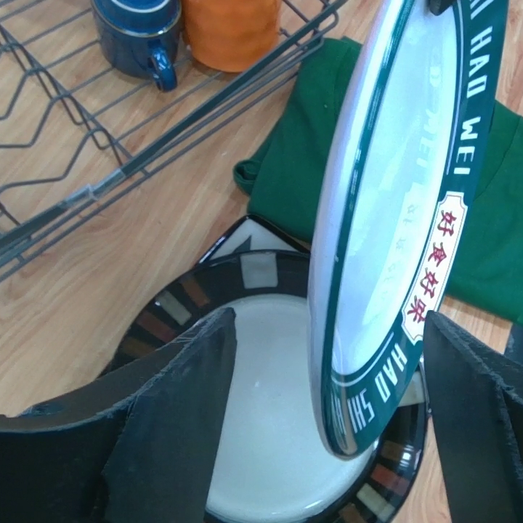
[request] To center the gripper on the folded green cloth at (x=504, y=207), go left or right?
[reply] Right
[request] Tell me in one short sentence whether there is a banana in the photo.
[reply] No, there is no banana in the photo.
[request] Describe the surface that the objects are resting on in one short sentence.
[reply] The objects are on a light brown surface with a wood-grain look.
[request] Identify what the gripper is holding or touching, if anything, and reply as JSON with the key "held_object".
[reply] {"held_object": "white plate with a dark green rim and lettering"}
